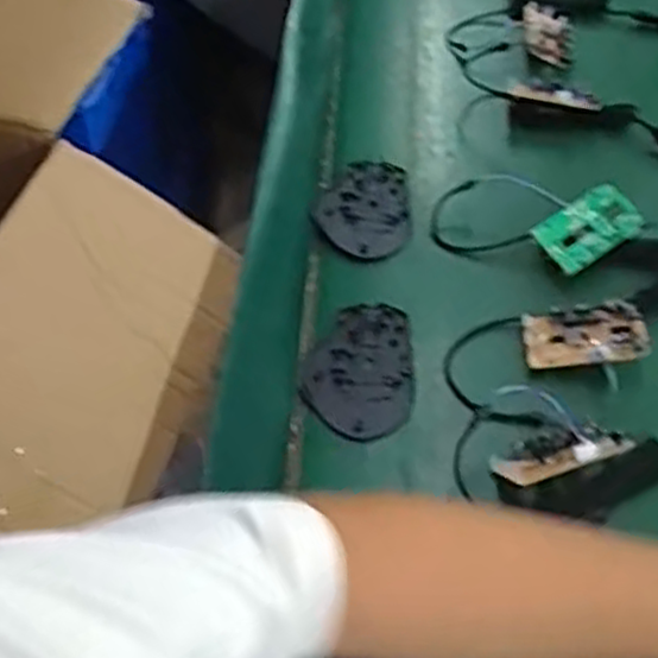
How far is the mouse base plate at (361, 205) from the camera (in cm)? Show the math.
Opposite edges: (363, 160), (363, 261)
Real span ≈ 8.0 cm
Apparent span = 261 − 160 = 101 px
Focal length ≈ 870 px
Distance from the camera = focal length × real span ÷ apparent span = 870 × 8.0 ÷ 101 = 68.9 cm
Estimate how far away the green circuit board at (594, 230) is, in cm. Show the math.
Opposite edges: (547, 255), (630, 200)
Real span ≈ 7.6 cm
Apparent span = √((630 − 547)² + (255 − 200)²) = 100 px
Distance from the camera = focal length × real span ÷ apparent span = 870 × 7.6 ÷ 100 = 66.1 cm
